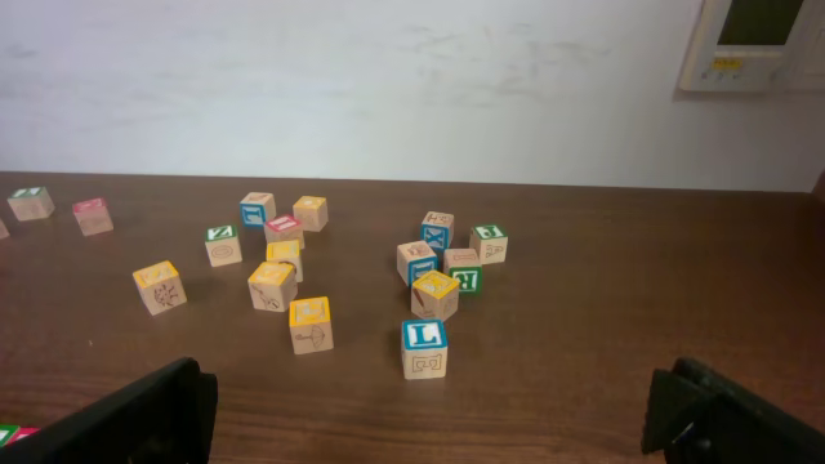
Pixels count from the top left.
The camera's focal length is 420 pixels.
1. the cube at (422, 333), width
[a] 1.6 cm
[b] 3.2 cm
b
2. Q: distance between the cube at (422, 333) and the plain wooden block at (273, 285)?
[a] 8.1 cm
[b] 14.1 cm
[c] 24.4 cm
b
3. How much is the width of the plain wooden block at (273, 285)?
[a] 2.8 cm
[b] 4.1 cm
b
